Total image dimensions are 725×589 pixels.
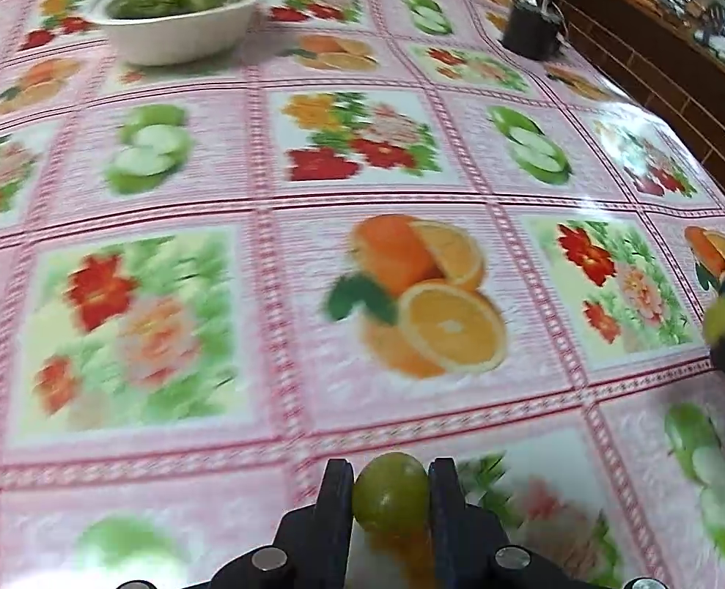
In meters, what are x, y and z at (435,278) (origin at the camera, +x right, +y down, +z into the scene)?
(0.033, -0.007, 0.201)

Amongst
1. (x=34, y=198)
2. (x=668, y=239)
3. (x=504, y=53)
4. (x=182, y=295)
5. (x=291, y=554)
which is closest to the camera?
(x=291, y=554)

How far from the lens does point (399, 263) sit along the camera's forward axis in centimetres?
20.3

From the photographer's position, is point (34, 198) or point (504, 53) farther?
point (504, 53)

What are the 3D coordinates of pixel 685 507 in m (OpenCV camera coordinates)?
(0.142, 0.089, 0.144)

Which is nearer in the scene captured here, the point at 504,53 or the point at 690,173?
the point at 690,173

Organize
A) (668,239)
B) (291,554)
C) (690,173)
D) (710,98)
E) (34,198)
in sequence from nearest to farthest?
(291,554), (34,198), (668,239), (690,173), (710,98)

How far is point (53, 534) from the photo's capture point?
0.109m

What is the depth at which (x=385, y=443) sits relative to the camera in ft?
0.493

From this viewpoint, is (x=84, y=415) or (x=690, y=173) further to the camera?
(x=690, y=173)

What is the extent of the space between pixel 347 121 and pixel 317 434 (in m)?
0.196

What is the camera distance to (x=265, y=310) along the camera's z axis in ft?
0.581

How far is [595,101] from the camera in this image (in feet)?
1.200

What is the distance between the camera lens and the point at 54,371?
0.476 feet

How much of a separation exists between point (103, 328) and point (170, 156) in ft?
0.364

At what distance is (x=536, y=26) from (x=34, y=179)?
0.459 meters

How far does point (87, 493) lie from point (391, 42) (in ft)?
1.331

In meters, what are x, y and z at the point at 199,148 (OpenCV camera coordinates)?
(-0.091, -0.083, 0.233)

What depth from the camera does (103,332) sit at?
0.159m

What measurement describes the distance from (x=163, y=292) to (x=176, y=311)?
1.2 centimetres

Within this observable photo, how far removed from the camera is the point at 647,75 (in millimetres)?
799

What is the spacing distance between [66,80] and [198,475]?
327mm

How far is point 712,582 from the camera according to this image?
0.393 ft
